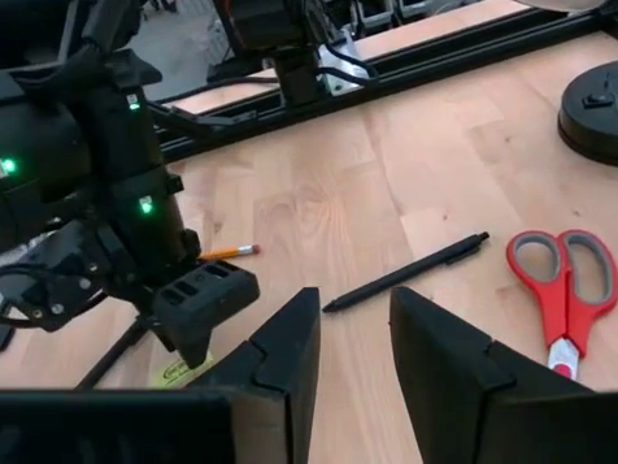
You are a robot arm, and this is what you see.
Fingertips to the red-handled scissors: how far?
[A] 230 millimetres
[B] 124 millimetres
A
